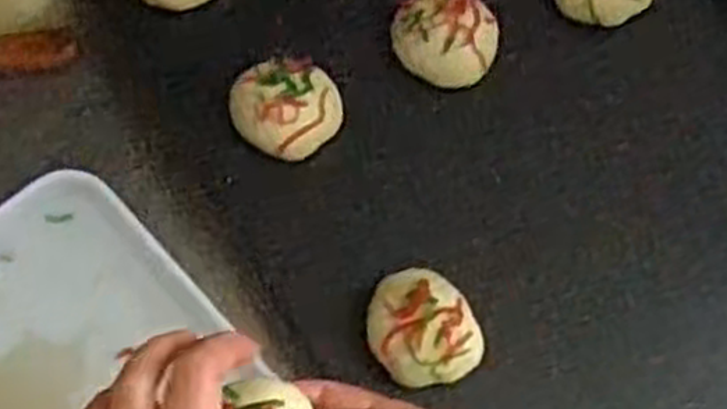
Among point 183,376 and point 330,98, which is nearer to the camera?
point 183,376

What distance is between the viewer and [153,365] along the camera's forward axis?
434mm

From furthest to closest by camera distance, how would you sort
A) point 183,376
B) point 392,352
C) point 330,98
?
point 330,98 > point 392,352 > point 183,376

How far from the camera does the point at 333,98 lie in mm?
702

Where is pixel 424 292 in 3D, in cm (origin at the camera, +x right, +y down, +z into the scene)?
(3.5, 5.1, 63.5)

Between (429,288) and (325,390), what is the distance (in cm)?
12.4

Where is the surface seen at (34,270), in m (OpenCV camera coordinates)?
(-0.207, 0.041, 0.673)

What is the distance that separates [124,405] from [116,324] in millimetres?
241

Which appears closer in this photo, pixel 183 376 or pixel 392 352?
pixel 183 376

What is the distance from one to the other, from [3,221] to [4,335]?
0.236ft

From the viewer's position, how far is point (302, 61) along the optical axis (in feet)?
2.32

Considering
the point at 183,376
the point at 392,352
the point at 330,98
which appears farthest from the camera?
the point at 330,98

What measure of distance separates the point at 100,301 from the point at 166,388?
0.26m

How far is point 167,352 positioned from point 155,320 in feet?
0.77

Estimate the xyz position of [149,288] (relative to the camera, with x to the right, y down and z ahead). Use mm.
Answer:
(-133, 52, 670)

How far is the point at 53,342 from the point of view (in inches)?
26.04

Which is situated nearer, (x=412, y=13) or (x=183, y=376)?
(x=183, y=376)

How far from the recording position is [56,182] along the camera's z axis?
676mm

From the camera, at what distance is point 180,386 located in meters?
0.43

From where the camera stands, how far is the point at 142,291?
0.67 meters

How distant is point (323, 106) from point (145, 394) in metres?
0.31

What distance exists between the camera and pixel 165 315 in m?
0.67

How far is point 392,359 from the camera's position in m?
0.64
